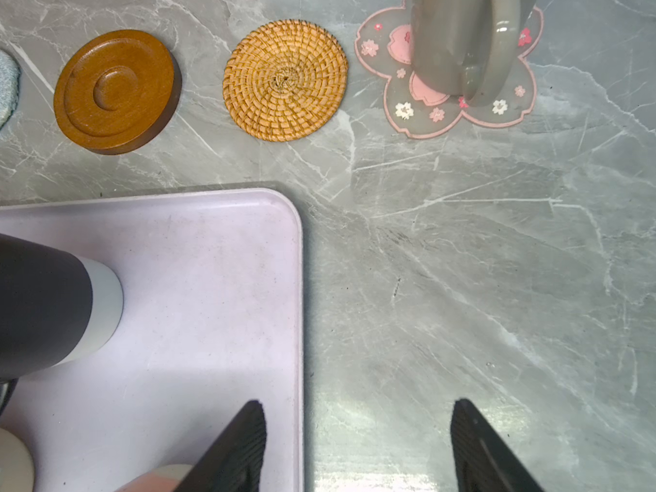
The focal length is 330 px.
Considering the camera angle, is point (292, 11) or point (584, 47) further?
point (292, 11)

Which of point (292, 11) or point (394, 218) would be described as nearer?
point (394, 218)

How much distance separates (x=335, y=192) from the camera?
25.6 centimetres

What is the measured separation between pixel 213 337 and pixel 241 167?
4.91 inches

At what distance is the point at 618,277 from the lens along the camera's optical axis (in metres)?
0.209

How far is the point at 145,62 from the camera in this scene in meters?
0.297

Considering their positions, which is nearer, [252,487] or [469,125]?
[252,487]

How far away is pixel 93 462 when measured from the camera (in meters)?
0.252

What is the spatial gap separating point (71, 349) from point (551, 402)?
31.5cm

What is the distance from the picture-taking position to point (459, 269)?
23.0 cm

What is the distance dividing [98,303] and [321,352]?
0.156m

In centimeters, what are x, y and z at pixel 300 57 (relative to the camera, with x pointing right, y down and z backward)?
(-2.2, -15.0, -27.5)

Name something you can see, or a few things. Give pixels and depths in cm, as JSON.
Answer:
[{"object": "lavender tray", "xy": [215, 250], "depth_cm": 26.2}, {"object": "pink flower coaster", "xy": [497, 115], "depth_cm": 24.2}, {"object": "grey cup", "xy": [472, 24], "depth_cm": 18.1}]

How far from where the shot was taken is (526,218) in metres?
0.226

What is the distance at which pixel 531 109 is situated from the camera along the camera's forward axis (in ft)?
0.777

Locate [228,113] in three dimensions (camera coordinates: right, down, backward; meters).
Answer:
(-0.084, -0.107, -0.285)

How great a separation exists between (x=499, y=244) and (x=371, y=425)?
0.149 metres

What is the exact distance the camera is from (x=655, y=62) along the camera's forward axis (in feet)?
0.744
